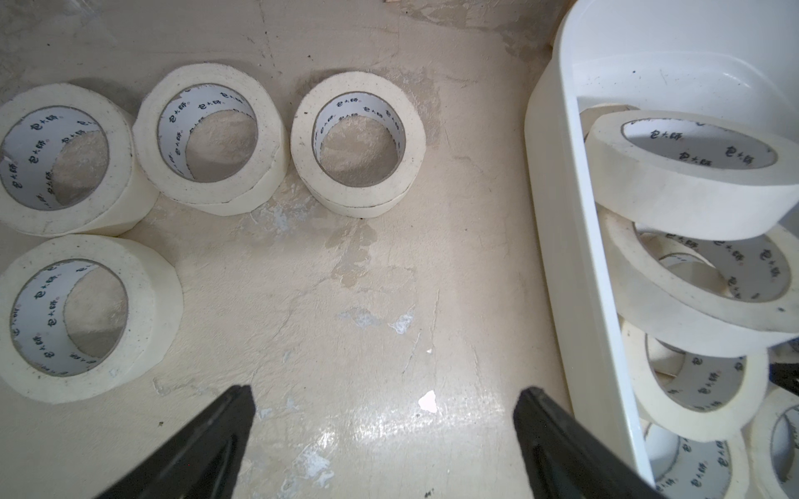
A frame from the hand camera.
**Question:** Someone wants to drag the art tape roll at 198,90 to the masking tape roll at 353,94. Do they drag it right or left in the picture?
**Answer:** Right

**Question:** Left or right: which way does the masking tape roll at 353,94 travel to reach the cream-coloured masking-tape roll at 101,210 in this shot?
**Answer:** Left

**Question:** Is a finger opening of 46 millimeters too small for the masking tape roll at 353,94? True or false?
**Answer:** True

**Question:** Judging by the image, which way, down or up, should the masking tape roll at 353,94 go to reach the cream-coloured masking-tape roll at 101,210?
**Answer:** Down

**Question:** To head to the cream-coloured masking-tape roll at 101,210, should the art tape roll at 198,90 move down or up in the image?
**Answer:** Down

